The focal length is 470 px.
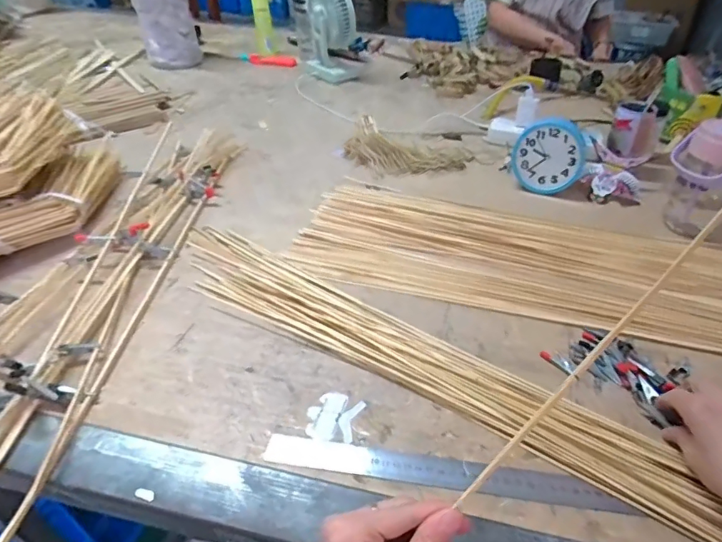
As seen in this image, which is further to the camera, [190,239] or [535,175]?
[535,175]

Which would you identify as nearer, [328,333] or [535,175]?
[328,333]

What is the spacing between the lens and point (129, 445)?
45.0 cm

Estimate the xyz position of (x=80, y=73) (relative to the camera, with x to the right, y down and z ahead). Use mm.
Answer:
(-690, -487, 1289)

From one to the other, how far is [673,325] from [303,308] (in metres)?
0.45

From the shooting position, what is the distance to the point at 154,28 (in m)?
1.29

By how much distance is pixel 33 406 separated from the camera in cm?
48.2

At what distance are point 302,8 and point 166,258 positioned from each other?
0.92 m

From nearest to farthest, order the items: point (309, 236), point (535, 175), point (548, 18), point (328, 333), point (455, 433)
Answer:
point (455, 433)
point (328, 333)
point (309, 236)
point (535, 175)
point (548, 18)

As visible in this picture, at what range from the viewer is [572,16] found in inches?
59.78

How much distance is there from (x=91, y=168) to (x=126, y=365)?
393mm

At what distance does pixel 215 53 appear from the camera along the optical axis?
1.50 m

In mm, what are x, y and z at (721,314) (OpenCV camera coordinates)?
(455, 55, 550)

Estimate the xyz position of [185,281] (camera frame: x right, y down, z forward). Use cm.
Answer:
(-22.3, 1.6, 63.7)

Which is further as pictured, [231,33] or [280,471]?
[231,33]

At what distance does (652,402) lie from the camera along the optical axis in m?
0.45

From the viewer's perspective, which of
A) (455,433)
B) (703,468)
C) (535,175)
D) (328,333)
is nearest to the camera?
(703,468)

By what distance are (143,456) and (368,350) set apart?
0.23 meters

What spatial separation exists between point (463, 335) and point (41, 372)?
44.5 centimetres

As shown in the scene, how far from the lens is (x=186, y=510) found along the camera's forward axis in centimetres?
40.3

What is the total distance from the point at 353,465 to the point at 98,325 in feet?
1.13

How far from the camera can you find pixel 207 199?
0.79 metres

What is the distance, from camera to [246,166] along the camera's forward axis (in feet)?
2.97
